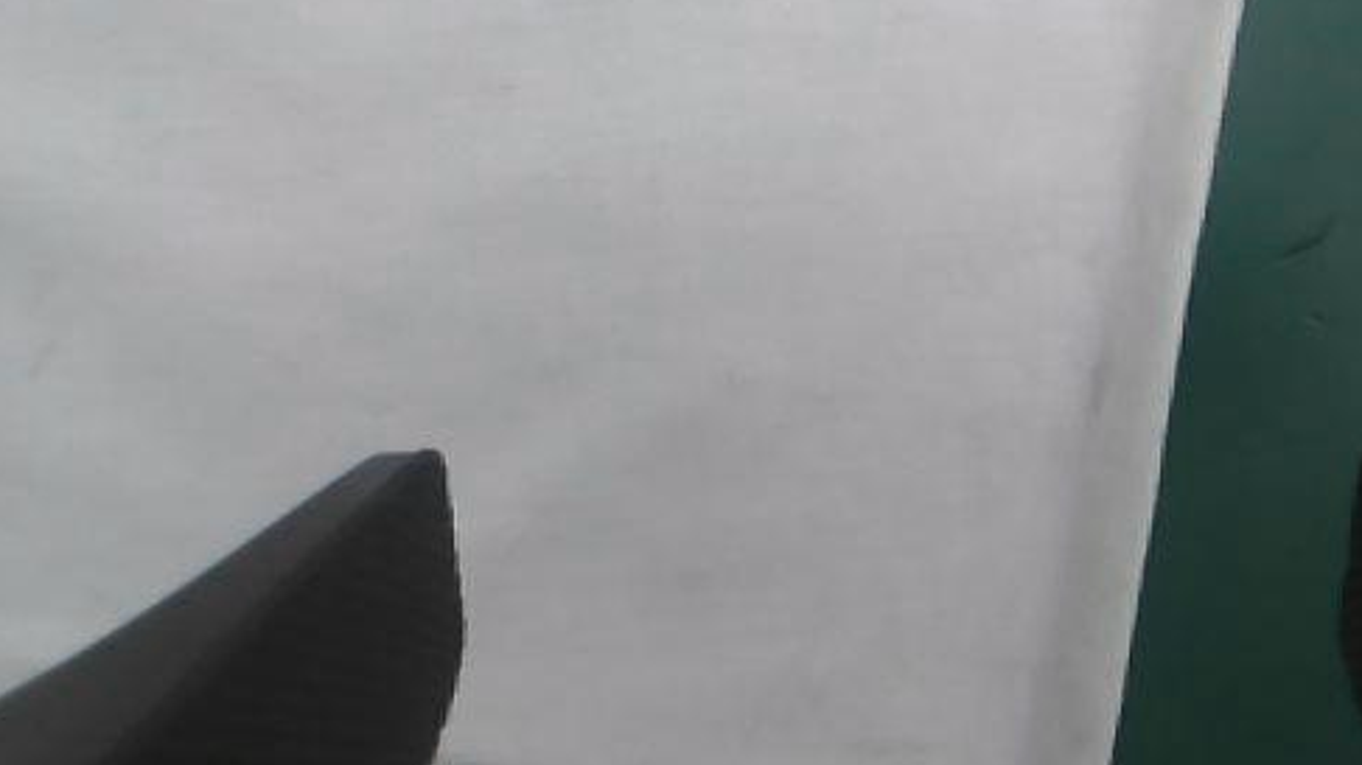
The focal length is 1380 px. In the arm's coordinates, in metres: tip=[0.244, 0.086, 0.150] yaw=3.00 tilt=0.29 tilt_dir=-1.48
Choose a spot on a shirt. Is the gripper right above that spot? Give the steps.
Shirt: at (603, 138)
Where the gripper would land: (920, 374)
Gap right in the image ≈ -0.045 m
Gap up in the image ≈ 0.032 m
Image right, in the arm's axes = (cos(yaw), sin(yaw)) = (cos(3.00), sin(3.00)) = (-0.990, 0.141)
Image up, in the arm's axes = (-sin(yaw), cos(yaw)) = (-0.141, -0.990)
Move = gap right · image right + gap up · image up = -0.045 · (-0.990, 0.141) + 0.032 · (-0.141, -0.990) = (0.040, -0.038) m
Target = tip + move = (0.244, 0.086) + (0.040, -0.038) = (0.284, 0.048) m
Length of the move = √(0.040² + (-0.038)²) = 0.055 m
Lined up (within 0.02 m)? 0.055 ≥ 0.02, so no
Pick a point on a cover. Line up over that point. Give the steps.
Cover: at (657, 194)
Where the gripper would land: (920, 374)
Gap right in the image ≈ -0.038 m
Gap up in the image ≈ 0.025 m
Image right, in the arm's axes = (cos(yaw), sin(yaw)) = (cos(3.00), sin(3.00)) = (-0.990, 0.141)
Image up, in the arm's axes = (-sin(yaw), cos(yaw)) = (-0.141, -0.990)
Move = gap right · image right + gap up · image up = -0.038 · (-0.990, 0.141) + 0.025 · (-0.141, -0.990) = (0.034, -0.030) m
Target = tip + move = (0.244, 0.086) + (0.034, -0.030) = (0.278, 0.056) m
Length of the move = √(0.034² + (-0.030)²) = 0.045 m
Already lined up (within 0.02 m)? 0.045 ≥ 0.02, so no
